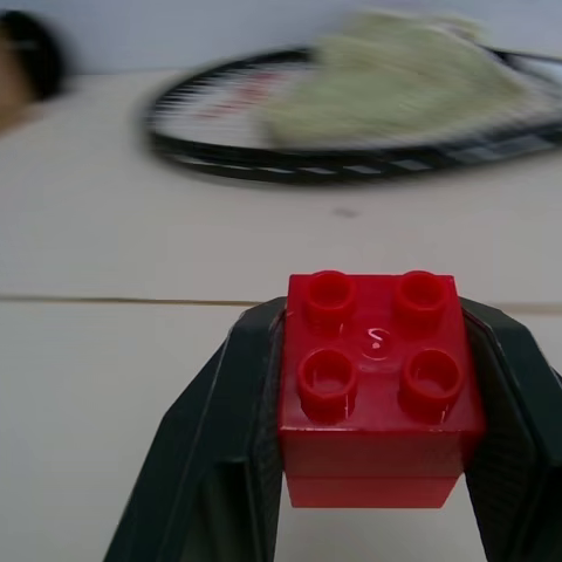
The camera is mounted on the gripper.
> Let me know the depth of the red studded plastic brick. I need it in cm. No need to be exact.
7 centimetres.
> Can you estimate how long the red studded plastic brick is, in cm? No need to be exact.
4 centimetres.
> Teleop here, how wide is the red studded plastic brick so I can set the jaws, in cm? No need to be exact.
3 centimetres.
